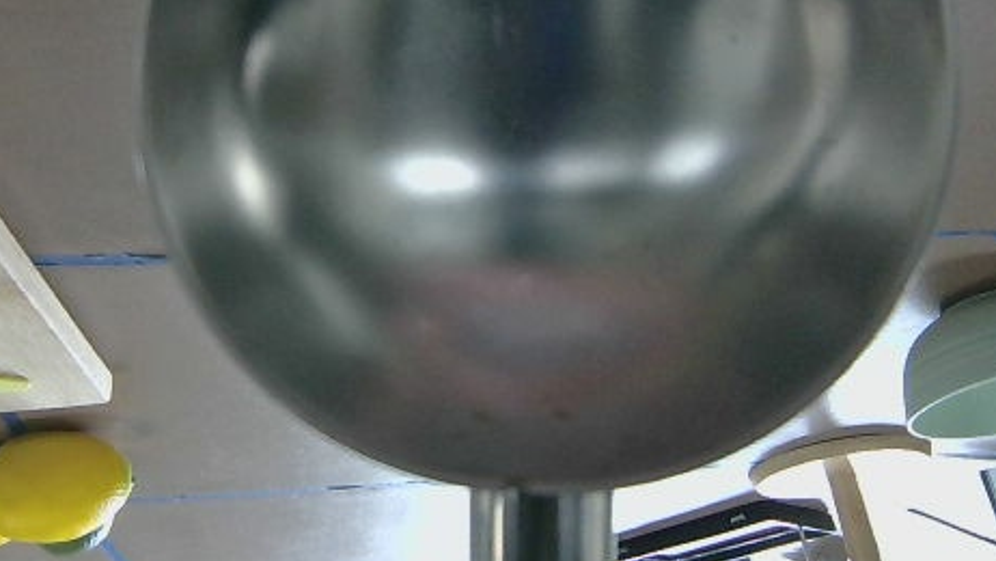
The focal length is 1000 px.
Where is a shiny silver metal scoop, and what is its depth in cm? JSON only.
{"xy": [550, 72], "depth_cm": 9.5}
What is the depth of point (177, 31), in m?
0.12
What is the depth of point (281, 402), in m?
0.12
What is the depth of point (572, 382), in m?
0.10
